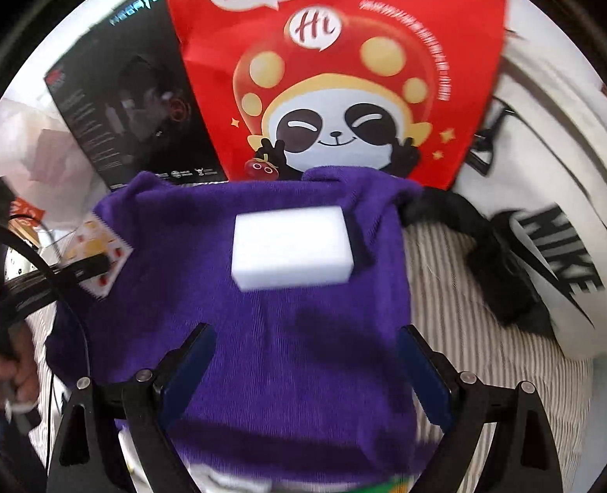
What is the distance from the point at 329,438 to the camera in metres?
0.12

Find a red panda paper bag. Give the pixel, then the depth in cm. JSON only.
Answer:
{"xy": [340, 85], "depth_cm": 13.7}

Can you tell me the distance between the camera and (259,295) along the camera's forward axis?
17.4 cm

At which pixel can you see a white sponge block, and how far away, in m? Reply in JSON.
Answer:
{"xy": [292, 247], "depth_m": 0.160}

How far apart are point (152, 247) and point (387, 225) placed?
0.22 m

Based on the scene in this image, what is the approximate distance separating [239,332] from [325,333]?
0.06 meters

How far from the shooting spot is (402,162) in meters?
0.18

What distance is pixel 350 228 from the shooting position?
0.19m

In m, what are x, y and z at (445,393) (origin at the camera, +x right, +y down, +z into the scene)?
(0.048, 0.049, 0.059)

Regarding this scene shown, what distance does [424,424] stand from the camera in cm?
11.8

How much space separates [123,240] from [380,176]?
0.25m

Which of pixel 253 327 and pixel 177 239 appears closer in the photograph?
pixel 253 327

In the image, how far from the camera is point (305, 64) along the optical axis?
5.06 inches

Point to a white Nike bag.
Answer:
[554,214]

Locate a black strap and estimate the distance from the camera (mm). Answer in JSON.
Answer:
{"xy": [496, 261], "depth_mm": 147}

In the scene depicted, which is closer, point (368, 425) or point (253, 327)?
point (368, 425)

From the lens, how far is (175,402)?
0.06m

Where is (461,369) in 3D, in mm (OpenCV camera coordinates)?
(122, 93, 136)

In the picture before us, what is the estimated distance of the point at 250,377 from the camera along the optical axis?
5.67 inches

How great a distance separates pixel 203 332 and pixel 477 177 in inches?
9.05

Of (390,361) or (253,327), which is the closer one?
(390,361)

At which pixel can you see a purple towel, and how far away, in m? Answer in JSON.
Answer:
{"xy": [286, 319], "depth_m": 0.164}

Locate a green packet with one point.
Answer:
(379, 490)
